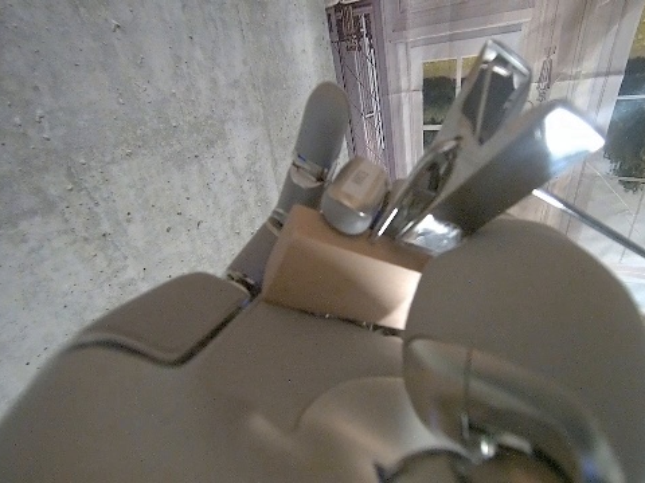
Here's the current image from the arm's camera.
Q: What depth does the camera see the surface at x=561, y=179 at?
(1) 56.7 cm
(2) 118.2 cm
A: (1) 56.7 cm
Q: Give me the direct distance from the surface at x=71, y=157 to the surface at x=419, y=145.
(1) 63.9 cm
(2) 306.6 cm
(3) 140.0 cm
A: (1) 63.9 cm
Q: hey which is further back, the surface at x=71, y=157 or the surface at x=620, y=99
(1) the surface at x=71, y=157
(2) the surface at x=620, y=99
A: (2) the surface at x=620, y=99
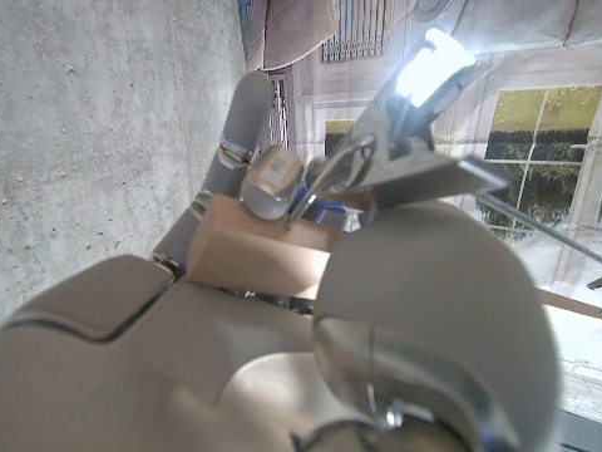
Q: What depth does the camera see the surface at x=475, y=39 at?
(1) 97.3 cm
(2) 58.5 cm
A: (2) 58.5 cm
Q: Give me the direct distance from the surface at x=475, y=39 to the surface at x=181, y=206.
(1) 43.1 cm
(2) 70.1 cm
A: (2) 70.1 cm
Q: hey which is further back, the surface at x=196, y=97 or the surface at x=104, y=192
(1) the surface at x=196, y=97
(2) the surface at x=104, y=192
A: (1) the surface at x=196, y=97
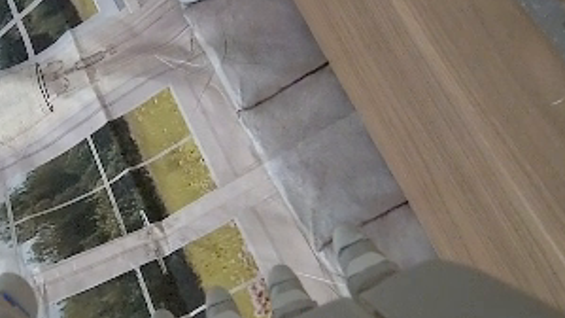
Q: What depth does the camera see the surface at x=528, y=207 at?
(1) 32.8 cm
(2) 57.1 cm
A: (1) 32.8 cm
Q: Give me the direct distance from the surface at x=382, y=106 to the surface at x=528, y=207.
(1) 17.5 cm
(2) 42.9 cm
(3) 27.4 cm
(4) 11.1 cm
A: (1) 17.5 cm
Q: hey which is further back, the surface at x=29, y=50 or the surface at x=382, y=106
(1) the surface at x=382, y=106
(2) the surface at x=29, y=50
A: (2) the surface at x=29, y=50
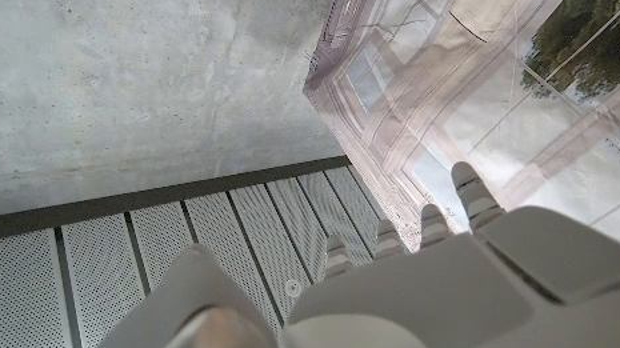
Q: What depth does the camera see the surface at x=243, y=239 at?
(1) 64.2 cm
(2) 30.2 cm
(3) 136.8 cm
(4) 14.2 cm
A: (3) 136.8 cm
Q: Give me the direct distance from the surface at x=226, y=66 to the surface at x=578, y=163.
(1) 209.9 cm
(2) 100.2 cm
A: (2) 100.2 cm
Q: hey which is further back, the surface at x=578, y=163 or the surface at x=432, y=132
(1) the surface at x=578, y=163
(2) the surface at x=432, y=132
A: (2) the surface at x=432, y=132
